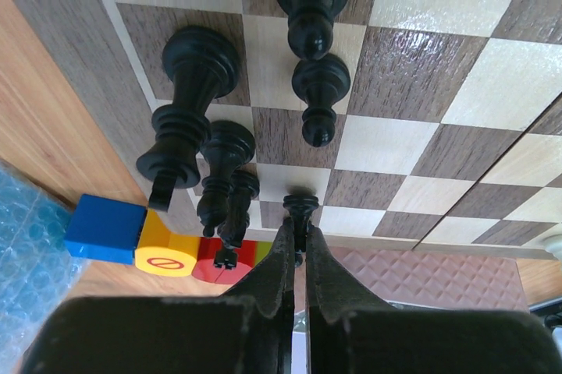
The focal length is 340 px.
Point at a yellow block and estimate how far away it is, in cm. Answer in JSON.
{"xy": [166, 251], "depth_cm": 20.6}
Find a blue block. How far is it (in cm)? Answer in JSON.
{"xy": [107, 221], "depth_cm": 21.0}
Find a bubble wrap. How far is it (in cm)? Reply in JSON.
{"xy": [24, 270], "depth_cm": 19.2}
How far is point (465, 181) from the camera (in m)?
0.14
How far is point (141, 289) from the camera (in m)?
0.43
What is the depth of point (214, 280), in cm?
25.9
